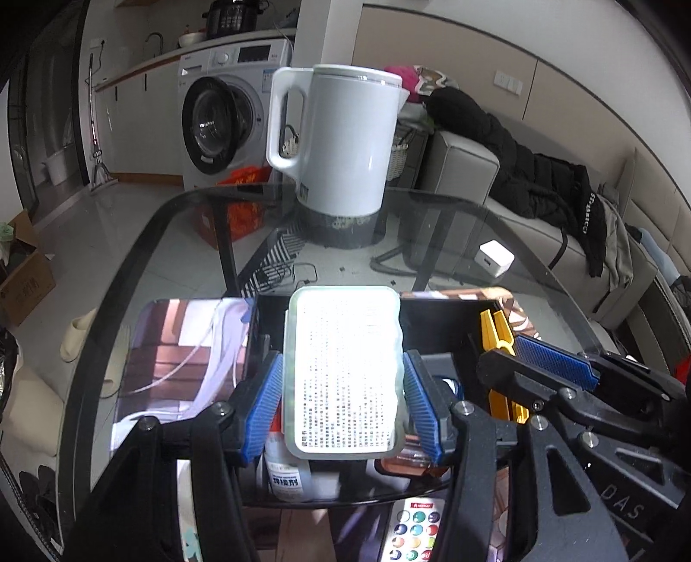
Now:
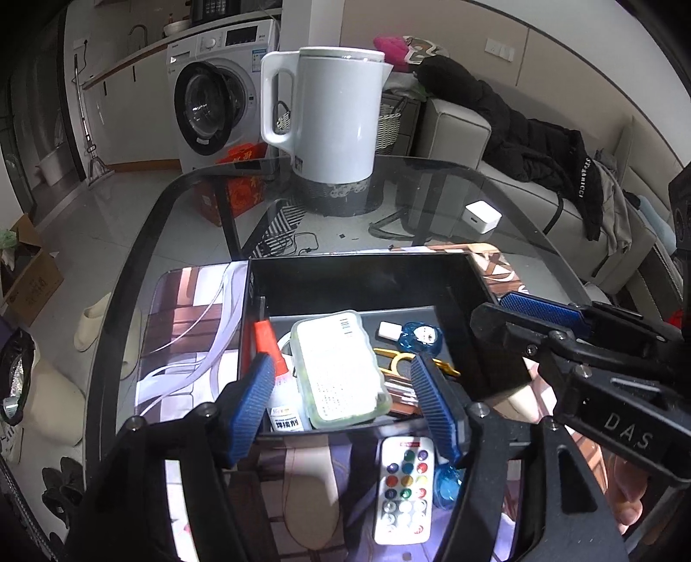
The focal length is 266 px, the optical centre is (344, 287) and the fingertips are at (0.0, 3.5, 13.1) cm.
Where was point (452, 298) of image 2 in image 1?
[473, 348]
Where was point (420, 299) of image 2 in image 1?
[437, 347]
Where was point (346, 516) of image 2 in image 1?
out of view
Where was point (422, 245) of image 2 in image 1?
[431, 287]
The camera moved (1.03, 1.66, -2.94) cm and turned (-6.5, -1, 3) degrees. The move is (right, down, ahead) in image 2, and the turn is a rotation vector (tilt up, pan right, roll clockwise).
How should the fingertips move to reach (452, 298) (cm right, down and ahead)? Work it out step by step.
Match in image 1: (473, 348)
Lens distortion: too large to triangulate
Depth ≈ 22.9 cm
Right of the camera ≈ 9.9 cm
Down from the camera ≈ 1.0 cm
From the fingertips = (right, down, depth) − fingertips = (9.9, 1.0, 22.9) − (0.0, 3.5, 13.1) = (9.9, -2.5, 9.8) cm
Between the fingers? no
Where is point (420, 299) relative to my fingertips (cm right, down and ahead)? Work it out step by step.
Match in image 1: (437, 347)
Lens distortion: too large to triangulate
Depth ≈ 24.5 cm
Right of the camera ≈ 7.3 cm
Down from the camera ≈ 1.2 cm
From the fingertips = (right, down, depth) − fingertips = (7.3, 1.2, 24.5) − (0.0, 3.5, 13.1) = (7.3, -2.3, 11.4) cm
Between the fingers? no
